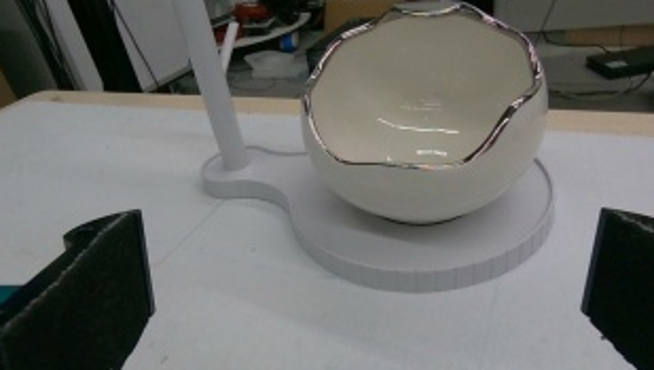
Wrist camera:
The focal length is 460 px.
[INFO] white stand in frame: Y.
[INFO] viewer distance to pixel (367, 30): 29 centimetres.
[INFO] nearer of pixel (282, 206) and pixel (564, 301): Pixel (564, 301).
